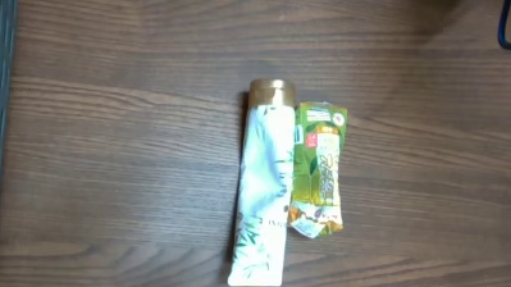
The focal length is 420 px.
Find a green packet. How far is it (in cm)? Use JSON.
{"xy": [316, 221], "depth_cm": 41.9}
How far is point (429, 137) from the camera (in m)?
0.51
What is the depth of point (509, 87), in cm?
53.7
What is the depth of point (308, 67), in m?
0.48
